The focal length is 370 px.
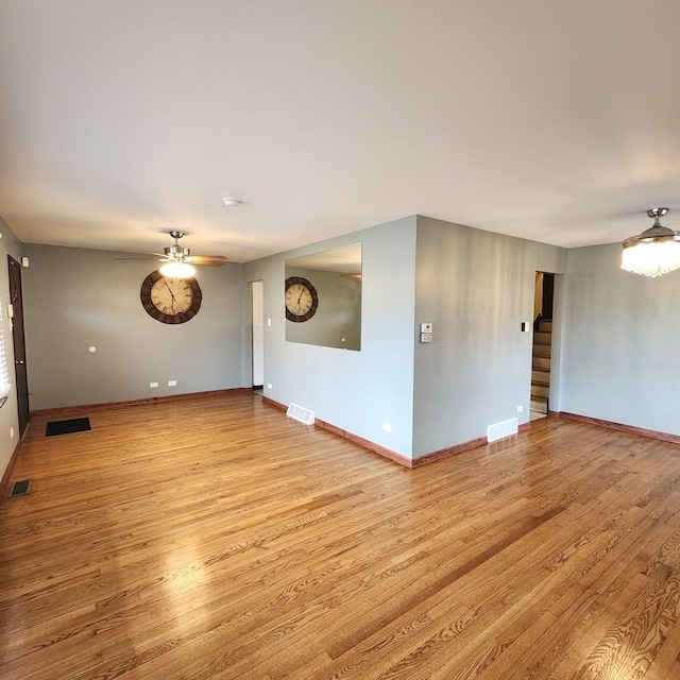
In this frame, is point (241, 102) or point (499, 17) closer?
point (499, 17)

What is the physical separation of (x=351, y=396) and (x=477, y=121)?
3.32 meters

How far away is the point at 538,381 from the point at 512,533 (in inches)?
171

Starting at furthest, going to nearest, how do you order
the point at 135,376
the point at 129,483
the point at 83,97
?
1. the point at 135,376
2. the point at 129,483
3. the point at 83,97

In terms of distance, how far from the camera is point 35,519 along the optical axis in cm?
283

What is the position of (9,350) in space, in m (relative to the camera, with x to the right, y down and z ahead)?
(-3.53, 0.11, 3.99)

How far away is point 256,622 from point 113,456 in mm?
3018

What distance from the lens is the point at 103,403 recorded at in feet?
19.8

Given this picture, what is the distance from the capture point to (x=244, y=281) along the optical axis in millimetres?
7281

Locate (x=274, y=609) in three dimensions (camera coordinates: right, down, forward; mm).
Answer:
(-347, 1431, 1984)

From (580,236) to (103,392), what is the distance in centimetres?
727

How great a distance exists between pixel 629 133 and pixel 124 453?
5.11 meters

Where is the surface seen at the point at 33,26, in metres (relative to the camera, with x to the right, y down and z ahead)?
(-1.03, -1.06, 1.26)

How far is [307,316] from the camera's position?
5.54 meters

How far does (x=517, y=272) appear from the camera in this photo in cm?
479

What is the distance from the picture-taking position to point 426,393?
3.89m

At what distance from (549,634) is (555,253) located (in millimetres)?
4869

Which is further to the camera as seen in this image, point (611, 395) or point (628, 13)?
point (611, 395)

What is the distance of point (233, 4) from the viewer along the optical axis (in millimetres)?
1181

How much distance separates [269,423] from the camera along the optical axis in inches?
212

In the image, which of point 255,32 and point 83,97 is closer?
point 255,32

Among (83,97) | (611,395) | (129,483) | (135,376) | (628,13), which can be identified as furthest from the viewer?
(135,376)

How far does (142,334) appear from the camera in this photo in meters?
6.32
